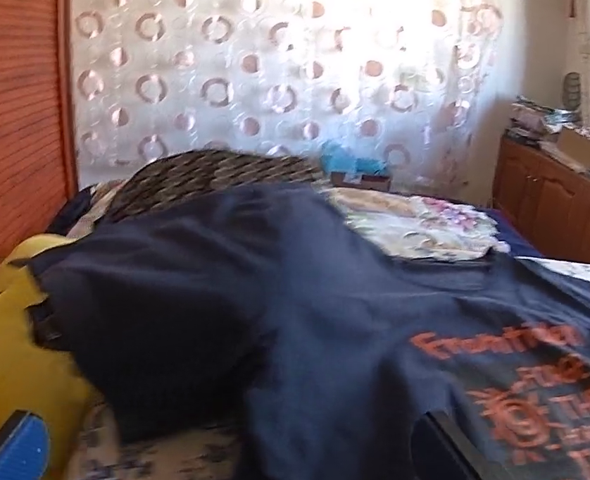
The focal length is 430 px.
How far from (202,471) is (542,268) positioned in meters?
0.49

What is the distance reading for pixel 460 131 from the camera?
7.279 feet

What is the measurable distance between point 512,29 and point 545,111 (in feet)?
1.71

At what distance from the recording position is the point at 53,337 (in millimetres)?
235

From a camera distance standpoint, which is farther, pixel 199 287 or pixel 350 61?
pixel 350 61

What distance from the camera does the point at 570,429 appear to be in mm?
258

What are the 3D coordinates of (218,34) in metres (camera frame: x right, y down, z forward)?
(-0.337, -1.013, 1.928)

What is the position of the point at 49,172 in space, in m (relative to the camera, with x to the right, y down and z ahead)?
(-0.671, -0.206, 1.059)

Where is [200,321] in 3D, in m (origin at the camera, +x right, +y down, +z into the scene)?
(-0.054, 0.046, 0.240)

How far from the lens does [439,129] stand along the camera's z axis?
7.245ft

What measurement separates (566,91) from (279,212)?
102.58 inches

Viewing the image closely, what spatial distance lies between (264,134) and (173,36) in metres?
0.68

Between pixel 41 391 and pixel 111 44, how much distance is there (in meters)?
2.05

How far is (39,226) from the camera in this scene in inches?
39.73

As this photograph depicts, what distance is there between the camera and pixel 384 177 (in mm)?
2079

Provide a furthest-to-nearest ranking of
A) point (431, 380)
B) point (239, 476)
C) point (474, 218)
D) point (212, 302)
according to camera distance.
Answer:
point (474, 218) > point (431, 380) > point (212, 302) > point (239, 476)

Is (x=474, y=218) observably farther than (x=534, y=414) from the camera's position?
Yes

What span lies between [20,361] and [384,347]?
11.87 inches

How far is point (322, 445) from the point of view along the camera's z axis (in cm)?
23.1

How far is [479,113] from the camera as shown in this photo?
220.0 centimetres

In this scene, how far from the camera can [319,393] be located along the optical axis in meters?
0.26

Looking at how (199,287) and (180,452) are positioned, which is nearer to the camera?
(180,452)

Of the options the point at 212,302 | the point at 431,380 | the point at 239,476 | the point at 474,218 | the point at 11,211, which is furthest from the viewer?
the point at 474,218
